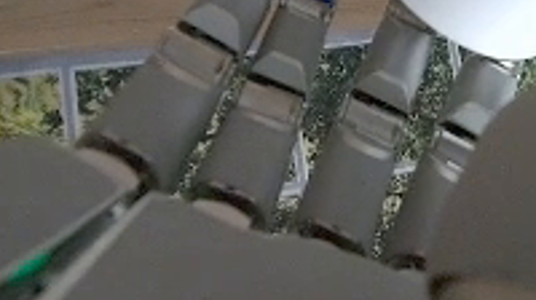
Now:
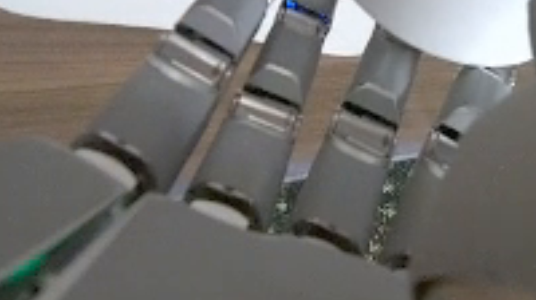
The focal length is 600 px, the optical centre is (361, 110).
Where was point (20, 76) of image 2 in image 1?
out of view
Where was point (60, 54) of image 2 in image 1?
out of view
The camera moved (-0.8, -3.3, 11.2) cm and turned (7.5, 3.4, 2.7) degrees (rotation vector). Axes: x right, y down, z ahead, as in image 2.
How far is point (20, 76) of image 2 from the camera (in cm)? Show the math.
In image 1: out of view, so can't triangulate
Depth by eye ≈ 29.2 cm
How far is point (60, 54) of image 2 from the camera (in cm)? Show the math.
In image 1: out of view, so can't triangulate
Depth by eye ≈ 28.9 cm
